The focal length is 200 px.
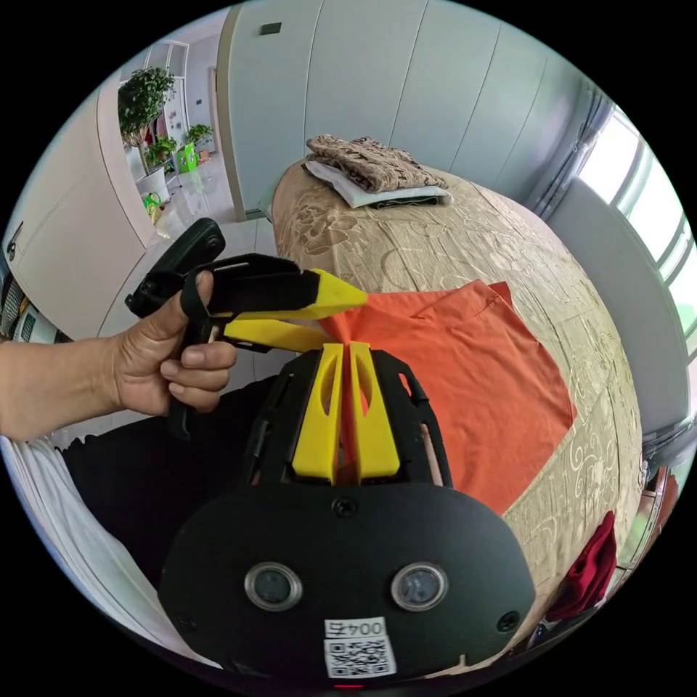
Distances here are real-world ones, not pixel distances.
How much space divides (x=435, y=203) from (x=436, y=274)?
17.85 inches

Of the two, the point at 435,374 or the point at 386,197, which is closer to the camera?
the point at 435,374

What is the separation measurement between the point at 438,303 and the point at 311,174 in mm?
713

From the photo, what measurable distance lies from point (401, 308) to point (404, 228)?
0.34m

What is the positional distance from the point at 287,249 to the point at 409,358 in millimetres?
473

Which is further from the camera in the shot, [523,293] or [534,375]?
[523,293]

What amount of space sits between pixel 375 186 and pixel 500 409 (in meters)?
0.63

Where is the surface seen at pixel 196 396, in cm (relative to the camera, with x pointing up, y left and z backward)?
(-3.4, 13.1, -14.0)

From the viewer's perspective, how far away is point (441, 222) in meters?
0.57

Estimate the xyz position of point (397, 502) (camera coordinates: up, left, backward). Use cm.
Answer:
(-4.0, -1.3, -4.6)

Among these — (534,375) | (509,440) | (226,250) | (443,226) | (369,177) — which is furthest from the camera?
(226,250)

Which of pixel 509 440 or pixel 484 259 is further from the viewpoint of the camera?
pixel 484 259

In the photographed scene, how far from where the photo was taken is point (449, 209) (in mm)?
637

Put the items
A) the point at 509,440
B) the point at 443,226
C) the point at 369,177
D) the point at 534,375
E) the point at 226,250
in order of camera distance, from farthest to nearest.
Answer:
the point at 226,250, the point at 443,226, the point at 369,177, the point at 534,375, the point at 509,440

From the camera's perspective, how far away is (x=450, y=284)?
0.43 m

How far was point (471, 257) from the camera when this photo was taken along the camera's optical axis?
51.1cm

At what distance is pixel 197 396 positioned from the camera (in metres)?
0.14

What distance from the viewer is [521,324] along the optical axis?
37.9cm

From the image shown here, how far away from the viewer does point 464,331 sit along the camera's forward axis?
1.093 ft

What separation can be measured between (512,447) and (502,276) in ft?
1.66

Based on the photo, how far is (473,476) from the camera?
0.25m

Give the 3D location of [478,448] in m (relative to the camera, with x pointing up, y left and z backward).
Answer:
(-0.146, -0.201, -0.264)

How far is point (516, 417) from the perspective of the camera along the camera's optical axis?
0.969 ft
